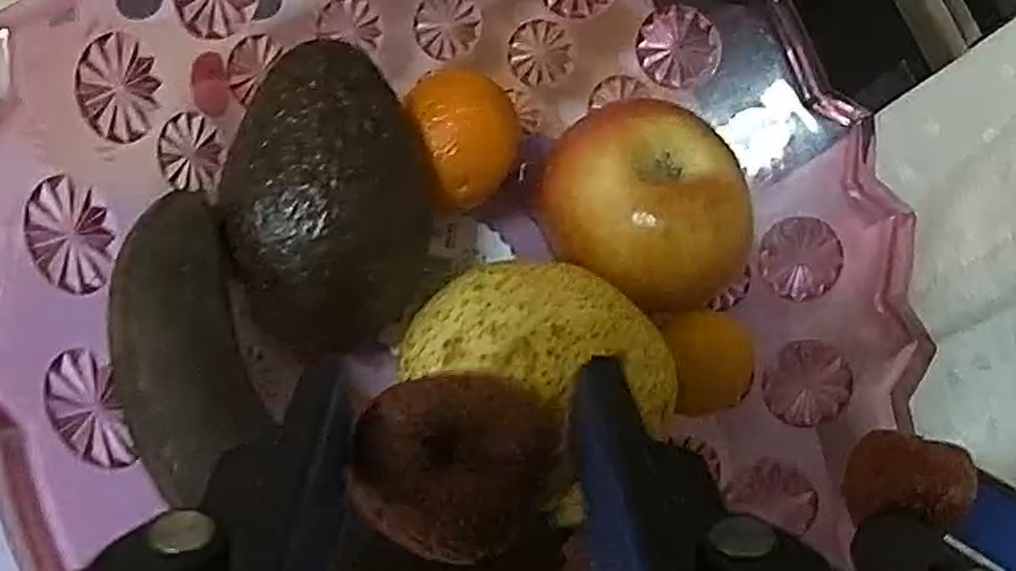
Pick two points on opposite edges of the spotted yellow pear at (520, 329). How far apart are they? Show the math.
True size ≈ 6.6 cm
Edge pixels: (420, 309), (675, 361)
Size in pixels = √((675 - 420)² + (361 - 309)²) = 260 px
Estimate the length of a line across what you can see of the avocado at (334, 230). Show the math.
True size ≈ 8.0 cm
Edge pixels: (279, 57), (373, 349)
Size in pixels = √((373 - 279)² + (349 - 57)²) = 307 px
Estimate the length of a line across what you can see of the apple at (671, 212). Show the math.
True size ≈ 6.6 cm
Edge pixels: (554, 142), (748, 259)
Size in pixels = √((748 - 554)² + (259 - 142)²) = 227 px
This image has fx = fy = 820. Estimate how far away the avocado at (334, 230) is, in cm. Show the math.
Depth = focal length · true size / size in pixels = 820 · 8.0 / 307 = 21.4 cm
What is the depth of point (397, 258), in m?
0.204
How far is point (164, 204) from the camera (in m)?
0.188
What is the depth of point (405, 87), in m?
0.270
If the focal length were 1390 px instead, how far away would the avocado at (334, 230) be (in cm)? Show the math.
Depth = focal length · true size / size in pixels = 1390 · 8.0 / 307 = 36.2 cm
